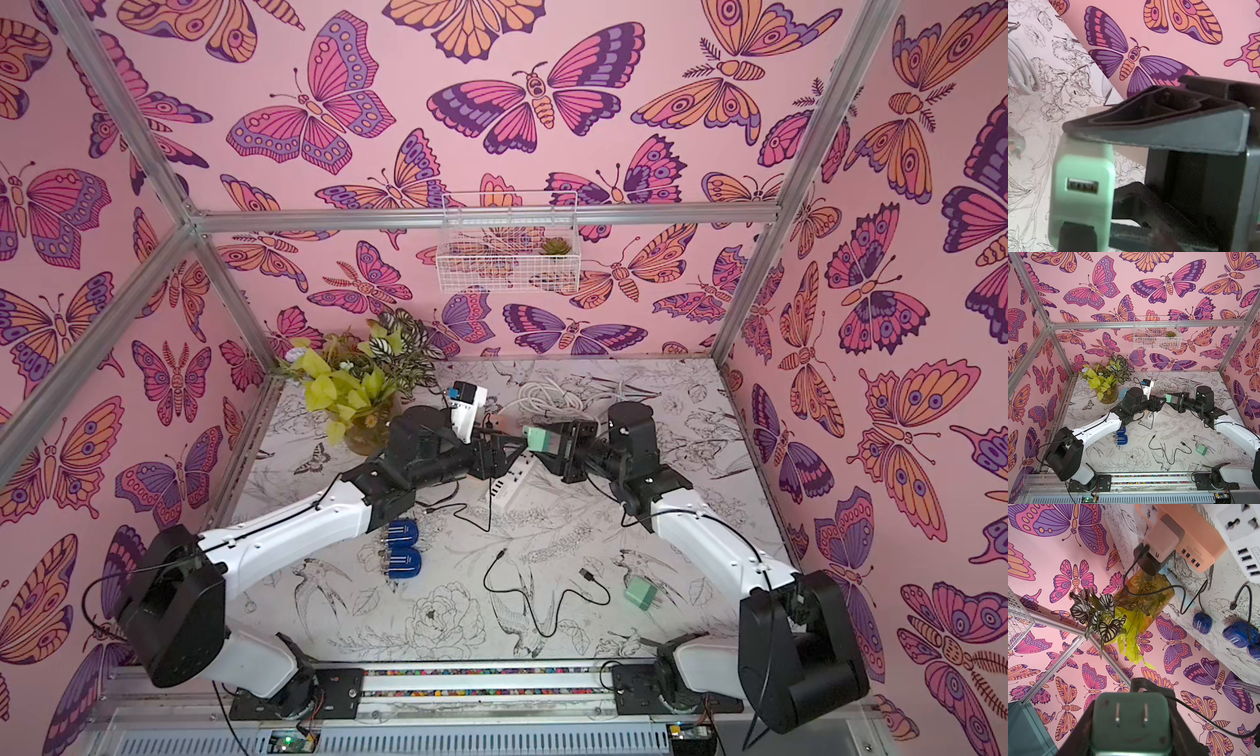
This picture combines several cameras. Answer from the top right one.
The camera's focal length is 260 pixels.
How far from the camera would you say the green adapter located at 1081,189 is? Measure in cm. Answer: 10.7 cm.
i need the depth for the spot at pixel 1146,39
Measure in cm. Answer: 63.4 cm.
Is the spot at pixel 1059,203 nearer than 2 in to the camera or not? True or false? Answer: False.
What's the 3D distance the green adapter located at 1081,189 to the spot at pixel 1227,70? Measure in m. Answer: 0.555 m.
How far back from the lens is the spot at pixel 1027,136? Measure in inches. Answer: 15.3 in.
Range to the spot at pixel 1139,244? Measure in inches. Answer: 5.5 in.
